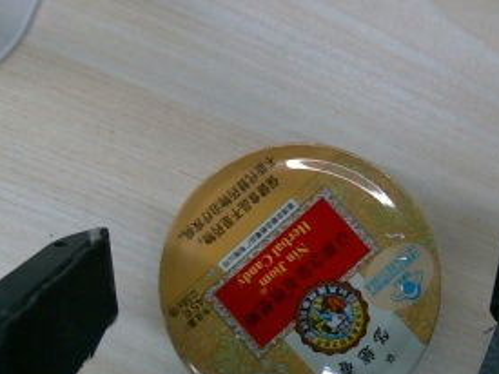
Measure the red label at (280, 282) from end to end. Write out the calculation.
Physical size ≈ 3.6 cm
Endpoints: (238, 321), (345, 223)
Size in pixels = √((345 − 238)² + (321 − 223)²) = 145 px
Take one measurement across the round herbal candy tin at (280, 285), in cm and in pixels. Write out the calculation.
Physical size ≈ 6.9 cm
Endpoints: (160, 285), (440, 285)
Size in pixels = 440 − 160 = 280 px
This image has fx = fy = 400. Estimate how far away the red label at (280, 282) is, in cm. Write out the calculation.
Distance = focal length × physical size / size in pixels = 400 × 3.6 / 145 = 9.9 cm
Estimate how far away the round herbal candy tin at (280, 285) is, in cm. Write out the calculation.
Distance = focal length × physical size / size in pixels = 400 × 6.9 / 280 = 9.9 cm
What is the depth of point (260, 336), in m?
0.097
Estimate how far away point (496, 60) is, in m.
0.123
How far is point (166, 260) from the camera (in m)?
0.098
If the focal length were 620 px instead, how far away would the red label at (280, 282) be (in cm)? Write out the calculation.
Distance = focal length × physical size / size in pixels = 620 × 3.6 / 145 = 15.4 cm
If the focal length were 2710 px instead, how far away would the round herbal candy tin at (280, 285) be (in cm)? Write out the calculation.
Distance = focal length × physical size / size in pixels = 2710 × 6.9 / 280 = 66.8 cm
